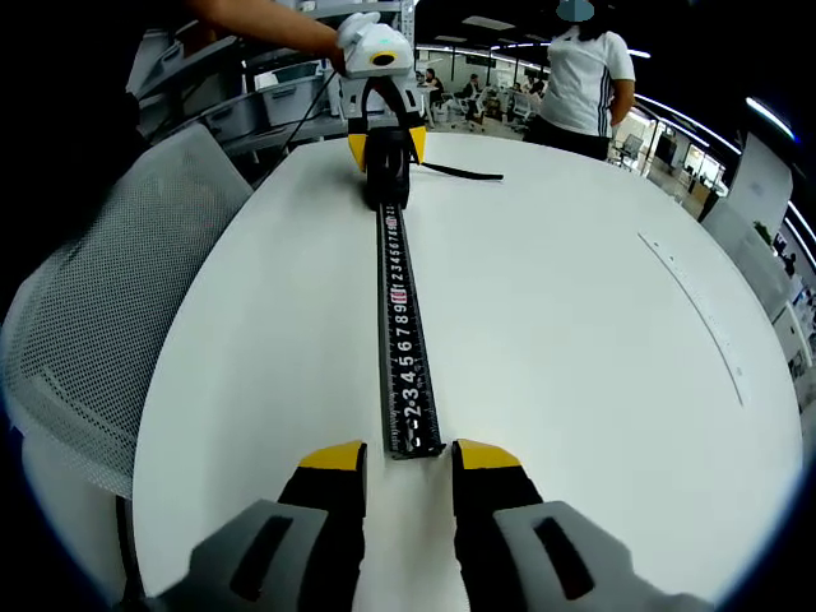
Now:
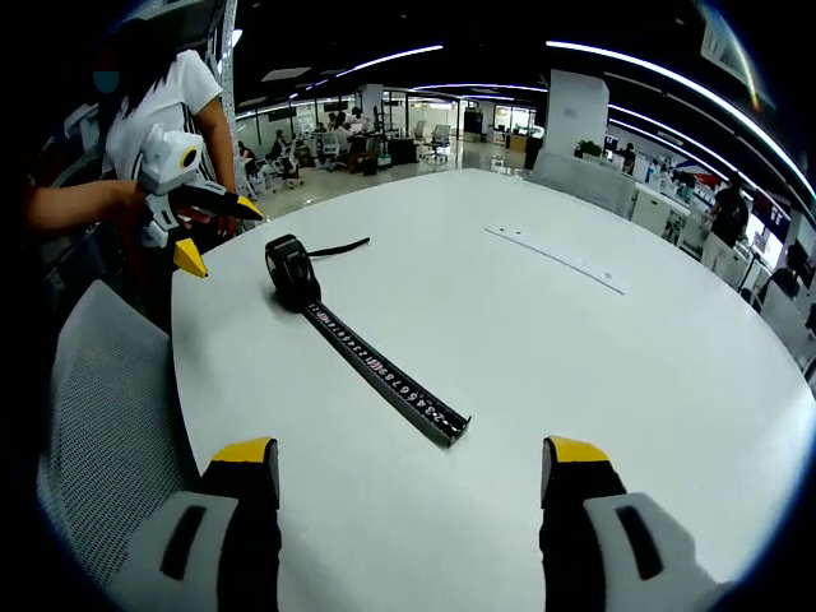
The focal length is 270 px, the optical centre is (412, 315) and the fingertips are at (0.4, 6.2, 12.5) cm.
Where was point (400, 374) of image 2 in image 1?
[417, 323]
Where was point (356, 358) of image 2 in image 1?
[384, 277]
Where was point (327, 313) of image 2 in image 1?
[398, 220]
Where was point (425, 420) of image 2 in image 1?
[390, 402]
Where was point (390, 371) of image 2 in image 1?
[408, 313]
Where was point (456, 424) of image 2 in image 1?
[424, 439]
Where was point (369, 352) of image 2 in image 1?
[405, 279]
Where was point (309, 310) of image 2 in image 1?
[382, 210]
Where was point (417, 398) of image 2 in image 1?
[410, 367]
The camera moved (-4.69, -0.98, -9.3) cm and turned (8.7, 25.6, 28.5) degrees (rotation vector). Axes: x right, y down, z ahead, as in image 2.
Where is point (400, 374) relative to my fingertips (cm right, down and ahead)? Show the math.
In image 1: (417, 323)
Lens distortion: small
Corrected for the turn = (417, 323) rotated by (-8.7, -25.6, -28.5) degrees = (308, 394)
Shift in x = 308 − 400 = -92 px
Pixels from centre = 308 − 412 = -104 px
Depth = (focal length × move right − pixels from centre × move ahead) / shift = (270 × (-4.69) − (-104) × (-9.3)) / (-92) = (-1266.3 − 967.2) / (-92) = -2233.5 / (-92) = 24.3 cm
Right of the camera = (x − centre x) × depth / focal length = (400 − 412) × 24.3 / 270 = -1.1 cm
Down from the camera = (y − centre y) × depth / focal length = (374 − 315) × 24.3 / 270 = 5.3 cm
Offset = (right, down, depth) − fingertips = (-1.1, 5.3, 24.3) − (0.4, 6.2, 12.5) = (-1.5, -0.9, 11.8) cm
Between the fingers? no
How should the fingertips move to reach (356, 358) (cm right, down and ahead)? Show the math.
In image 1: (384, 277)
Lens distortion: small
Corrected for the turn = (384, 277) rotated by (-8.7, -25.6, -28.5) degrees = (245, 369)
Shift in x = 245 − 356 = -111 px
Pixels from centre = 245 − 412 = -167 px
Depth = (focal length × move right − pixels from centre × move ahead) / shift = (270 × (-4.69) − (-167) × (-9.3)) / (-111) = (-1266.3 − 1553.1) / (-111) = -2819.4 / (-111) = 25.4 cm
Right of the camera ≈ -5.4 cm
Down from the camera ≈ 4.2 cm
Offset = (right, down, depth) − fingertips = (-5.4, 4.2, 25.4) − (0.4, 6.2, 12.5) = (-5.8, -2.0, 12.9) cm
Between the fingers? no
